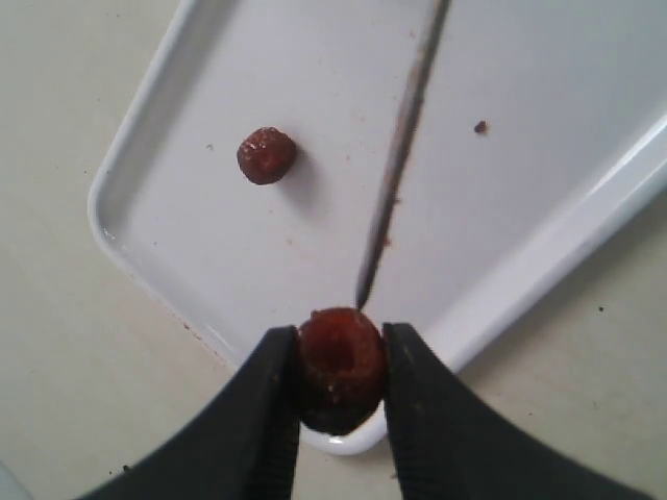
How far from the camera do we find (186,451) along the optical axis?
2.76 inches

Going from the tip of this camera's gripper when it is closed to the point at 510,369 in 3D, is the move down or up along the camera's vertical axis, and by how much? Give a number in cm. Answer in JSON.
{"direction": "down", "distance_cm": 2.9}

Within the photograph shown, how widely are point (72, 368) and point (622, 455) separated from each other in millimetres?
303

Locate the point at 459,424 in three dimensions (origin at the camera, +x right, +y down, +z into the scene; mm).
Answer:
(19, 29, 75)

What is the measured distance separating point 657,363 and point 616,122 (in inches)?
3.70

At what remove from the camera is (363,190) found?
0.735 ft

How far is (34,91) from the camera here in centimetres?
27.6

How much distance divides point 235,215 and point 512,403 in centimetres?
15.3

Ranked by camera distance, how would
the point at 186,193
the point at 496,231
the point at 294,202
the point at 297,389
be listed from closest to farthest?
the point at 297,389 → the point at 496,231 → the point at 294,202 → the point at 186,193

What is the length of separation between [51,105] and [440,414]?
10.73 inches

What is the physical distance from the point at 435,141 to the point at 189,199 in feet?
0.41

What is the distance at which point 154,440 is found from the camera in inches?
12.35

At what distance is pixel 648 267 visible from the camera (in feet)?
0.63

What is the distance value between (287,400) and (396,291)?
13.6 cm

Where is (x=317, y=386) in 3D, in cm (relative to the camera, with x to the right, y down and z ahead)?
(-0.3, 3.2, 10.4)

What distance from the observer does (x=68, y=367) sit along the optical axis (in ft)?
1.07

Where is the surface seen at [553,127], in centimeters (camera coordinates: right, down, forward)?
(8.2, -3.7, 19.1)

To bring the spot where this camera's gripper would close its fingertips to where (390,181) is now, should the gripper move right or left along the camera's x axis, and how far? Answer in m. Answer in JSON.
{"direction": "right", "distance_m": 0.023}

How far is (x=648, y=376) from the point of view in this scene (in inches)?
7.94

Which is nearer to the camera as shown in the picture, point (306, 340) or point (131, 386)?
point (306, 340)

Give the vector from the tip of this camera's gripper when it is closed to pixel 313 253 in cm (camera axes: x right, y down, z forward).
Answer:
(-1.0, -1.9, 12.1)

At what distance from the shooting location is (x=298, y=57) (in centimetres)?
21.8

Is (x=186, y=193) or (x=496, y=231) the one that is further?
(x=186, y=193)

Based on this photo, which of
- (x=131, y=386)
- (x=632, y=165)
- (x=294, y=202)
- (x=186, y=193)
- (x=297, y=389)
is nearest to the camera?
(x=297, y=389)

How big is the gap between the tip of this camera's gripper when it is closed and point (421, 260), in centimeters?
11.1

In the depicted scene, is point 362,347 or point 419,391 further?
point 362,347

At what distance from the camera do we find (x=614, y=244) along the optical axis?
19.4 cm
